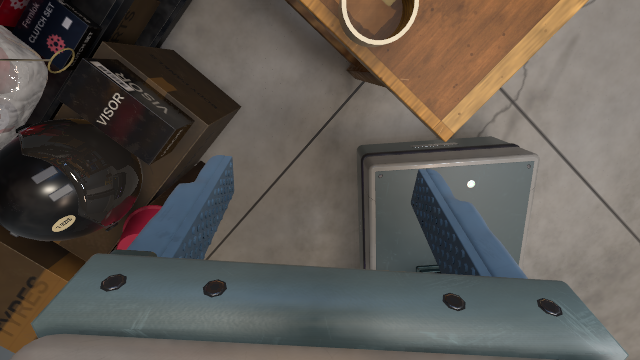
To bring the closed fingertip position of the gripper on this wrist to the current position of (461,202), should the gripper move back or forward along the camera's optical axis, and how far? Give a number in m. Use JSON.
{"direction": "back", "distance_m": 0.031}

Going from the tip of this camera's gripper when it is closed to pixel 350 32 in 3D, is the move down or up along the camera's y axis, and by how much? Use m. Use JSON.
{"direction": "up", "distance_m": 0.125}

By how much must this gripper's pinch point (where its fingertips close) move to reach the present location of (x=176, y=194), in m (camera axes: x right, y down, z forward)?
(-0.055, 0.005, -0.041)

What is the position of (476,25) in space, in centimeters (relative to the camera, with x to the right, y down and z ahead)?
(14.7, -14.5, 31.1)

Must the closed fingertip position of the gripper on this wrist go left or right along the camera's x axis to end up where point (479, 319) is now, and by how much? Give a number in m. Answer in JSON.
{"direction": "right", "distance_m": 0.030}

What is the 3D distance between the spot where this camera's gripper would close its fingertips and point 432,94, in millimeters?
217

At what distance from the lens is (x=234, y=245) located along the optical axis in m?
1.192

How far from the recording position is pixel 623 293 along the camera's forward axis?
1.301 metres

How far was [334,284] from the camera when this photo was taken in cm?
7.2

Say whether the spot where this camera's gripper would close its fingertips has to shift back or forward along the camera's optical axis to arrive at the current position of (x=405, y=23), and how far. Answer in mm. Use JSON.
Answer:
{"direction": "forward", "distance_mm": 119}

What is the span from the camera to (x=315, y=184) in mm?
1123

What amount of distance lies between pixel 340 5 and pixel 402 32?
57mm

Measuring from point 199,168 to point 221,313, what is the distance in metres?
1.036

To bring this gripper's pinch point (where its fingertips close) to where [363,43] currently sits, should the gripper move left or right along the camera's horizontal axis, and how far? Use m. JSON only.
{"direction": "right", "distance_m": 0.036}

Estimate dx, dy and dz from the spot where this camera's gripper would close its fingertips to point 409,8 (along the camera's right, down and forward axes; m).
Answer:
(0.074, -0.147, 0.120)

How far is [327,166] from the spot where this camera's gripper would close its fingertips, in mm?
941

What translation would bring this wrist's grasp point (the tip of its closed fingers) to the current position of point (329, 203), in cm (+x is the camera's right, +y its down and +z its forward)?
(3.1, 8.1, 98.3)

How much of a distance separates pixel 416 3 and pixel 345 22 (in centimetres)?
5.9

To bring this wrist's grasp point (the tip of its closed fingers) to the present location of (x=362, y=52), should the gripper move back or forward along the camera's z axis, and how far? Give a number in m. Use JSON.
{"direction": "forward", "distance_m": 0.153}

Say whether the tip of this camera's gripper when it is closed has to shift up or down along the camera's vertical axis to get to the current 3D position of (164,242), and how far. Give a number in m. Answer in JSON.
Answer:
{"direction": "down", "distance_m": 0.019}
